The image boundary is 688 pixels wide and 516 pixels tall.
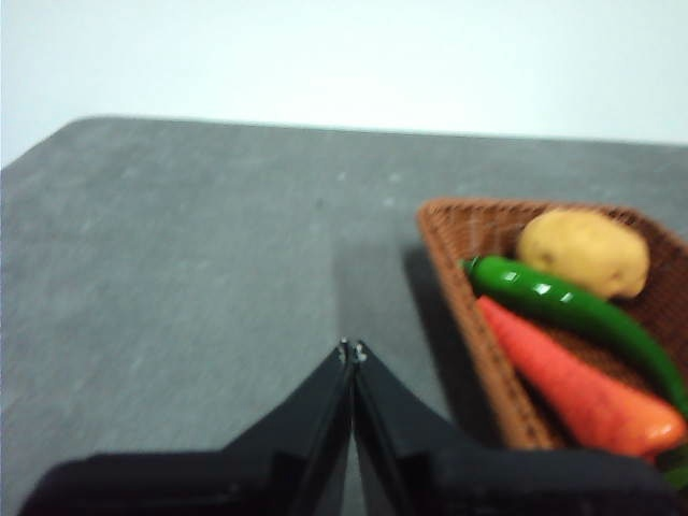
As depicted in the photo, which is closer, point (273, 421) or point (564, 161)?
point (273, 421)

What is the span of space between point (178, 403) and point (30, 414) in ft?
0.247

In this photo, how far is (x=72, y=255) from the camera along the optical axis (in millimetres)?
395

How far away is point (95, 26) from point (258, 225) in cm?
42.1

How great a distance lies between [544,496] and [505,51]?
793 millimetres

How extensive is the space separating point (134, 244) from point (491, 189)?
1.328ft

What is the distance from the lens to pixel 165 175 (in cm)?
55.3

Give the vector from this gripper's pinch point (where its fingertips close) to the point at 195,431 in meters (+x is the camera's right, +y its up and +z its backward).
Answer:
(-0.084, -0.062, -0.136)

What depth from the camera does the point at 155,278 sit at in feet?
1.232

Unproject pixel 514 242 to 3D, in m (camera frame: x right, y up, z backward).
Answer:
(0.134, 0.014, -0.405)

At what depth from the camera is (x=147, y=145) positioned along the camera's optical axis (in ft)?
2.079

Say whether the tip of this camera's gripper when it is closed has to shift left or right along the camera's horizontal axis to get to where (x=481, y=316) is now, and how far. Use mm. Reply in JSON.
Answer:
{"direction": "right", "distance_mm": 68}

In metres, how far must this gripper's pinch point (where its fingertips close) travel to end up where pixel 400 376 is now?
0.191

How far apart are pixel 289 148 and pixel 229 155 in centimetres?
8.3

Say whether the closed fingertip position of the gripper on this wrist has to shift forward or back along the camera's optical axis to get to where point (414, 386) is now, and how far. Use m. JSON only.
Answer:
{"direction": "forward", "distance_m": 0.177}

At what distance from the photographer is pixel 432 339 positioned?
34.0 cm

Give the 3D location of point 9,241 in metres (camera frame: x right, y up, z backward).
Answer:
(-0.284, 0.014, -0.406)

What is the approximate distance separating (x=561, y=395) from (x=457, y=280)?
0.272 feet

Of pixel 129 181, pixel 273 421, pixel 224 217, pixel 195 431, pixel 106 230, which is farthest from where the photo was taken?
pixel 129 181

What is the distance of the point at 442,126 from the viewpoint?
789 millimetres

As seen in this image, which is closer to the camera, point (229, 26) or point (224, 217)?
point (224, 217)

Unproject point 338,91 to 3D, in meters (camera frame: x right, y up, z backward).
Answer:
(-0.021, 0.253, -0.741)

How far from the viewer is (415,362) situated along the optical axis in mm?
319

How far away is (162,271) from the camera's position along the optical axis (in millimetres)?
385

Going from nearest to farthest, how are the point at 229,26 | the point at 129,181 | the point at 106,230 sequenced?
the point at 106,230 < the point at 129,181 < the point at 229,26

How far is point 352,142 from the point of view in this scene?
0.712 m

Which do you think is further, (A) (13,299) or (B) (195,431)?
(A) (13,299)
